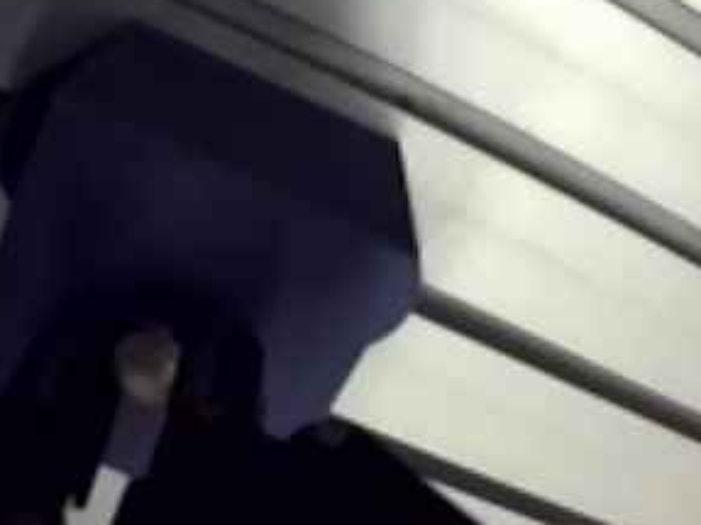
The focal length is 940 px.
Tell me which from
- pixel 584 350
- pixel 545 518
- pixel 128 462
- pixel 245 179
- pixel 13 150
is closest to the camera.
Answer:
pixel 245 179

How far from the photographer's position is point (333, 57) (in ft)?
0.763

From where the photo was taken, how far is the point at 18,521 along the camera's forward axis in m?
0.117

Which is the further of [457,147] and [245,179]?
[457,147]

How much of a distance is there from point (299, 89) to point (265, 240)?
0.072 meters

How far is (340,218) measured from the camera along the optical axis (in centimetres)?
17.4

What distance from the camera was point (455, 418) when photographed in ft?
0.897

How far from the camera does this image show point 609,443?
277 mm

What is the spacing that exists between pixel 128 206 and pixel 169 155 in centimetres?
1.3

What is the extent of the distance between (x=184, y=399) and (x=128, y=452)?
0.053 meters

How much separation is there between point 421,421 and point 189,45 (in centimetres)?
12.7

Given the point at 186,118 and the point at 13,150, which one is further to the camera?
the point at 13,150

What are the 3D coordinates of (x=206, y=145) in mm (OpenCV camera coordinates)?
(-27, -22, 172)

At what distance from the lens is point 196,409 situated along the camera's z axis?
0.438 feet

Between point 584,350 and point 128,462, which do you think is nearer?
point 128,462

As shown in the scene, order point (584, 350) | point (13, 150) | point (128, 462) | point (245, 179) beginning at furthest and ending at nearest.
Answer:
point (584, 350) → point (13, 150) → point (128, 462) → point (245, 179)

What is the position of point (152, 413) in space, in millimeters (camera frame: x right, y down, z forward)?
(-41, 31, 188)

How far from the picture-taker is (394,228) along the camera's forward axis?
18.1 cm

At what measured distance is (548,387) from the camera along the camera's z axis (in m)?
0.269

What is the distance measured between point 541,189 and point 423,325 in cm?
5.1

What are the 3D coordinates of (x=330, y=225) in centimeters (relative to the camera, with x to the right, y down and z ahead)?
(-0.4, -0.7, 17.3)

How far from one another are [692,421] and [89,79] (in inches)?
8.25

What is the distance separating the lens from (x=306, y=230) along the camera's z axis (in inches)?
6.80
